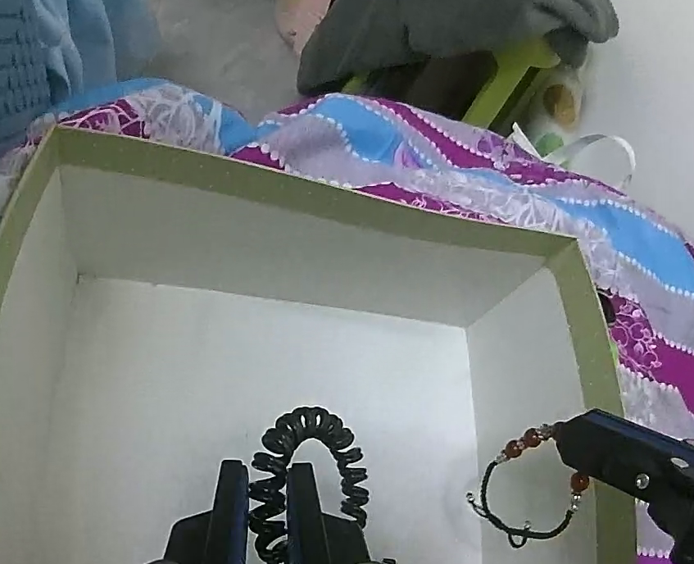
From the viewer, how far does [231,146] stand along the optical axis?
0.31m

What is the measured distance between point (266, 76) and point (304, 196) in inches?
38.90

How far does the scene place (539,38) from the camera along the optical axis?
2.120 ft

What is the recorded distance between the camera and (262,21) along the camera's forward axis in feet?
3.92

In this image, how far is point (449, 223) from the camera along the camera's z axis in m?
0.21

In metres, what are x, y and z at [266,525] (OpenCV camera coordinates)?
(-0.018, 0.060, 0.112)

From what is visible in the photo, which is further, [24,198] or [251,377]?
[251,377]

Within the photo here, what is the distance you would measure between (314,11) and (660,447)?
1.11 meters

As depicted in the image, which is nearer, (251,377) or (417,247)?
(417,247)

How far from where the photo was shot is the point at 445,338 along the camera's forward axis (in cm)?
31.1

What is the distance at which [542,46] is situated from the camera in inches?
26.33

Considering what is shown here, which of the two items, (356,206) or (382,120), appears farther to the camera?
(382,120)

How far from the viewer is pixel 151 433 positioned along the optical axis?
0.726 ft

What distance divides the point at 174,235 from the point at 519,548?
233 mm

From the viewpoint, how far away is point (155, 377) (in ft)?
0.77

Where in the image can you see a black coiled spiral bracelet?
(317, 459)

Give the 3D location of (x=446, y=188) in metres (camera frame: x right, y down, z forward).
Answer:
(0.077, -0.072, 0.376)

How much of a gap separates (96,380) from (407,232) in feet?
0.54
